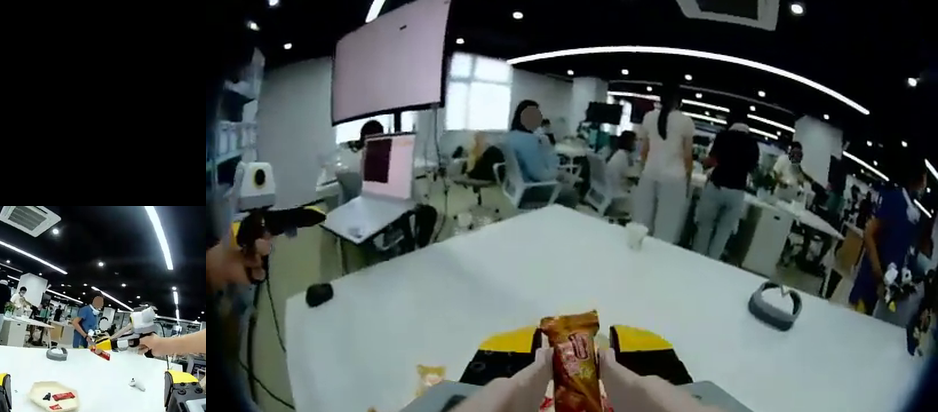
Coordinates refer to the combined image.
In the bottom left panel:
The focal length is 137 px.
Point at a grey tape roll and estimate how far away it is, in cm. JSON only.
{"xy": [57, 353], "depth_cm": 100.6}
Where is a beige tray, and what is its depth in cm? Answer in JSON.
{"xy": [40, 390], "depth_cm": 47.7}
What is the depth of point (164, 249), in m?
1.902
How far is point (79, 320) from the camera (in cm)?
186.4
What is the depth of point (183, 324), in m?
5.119
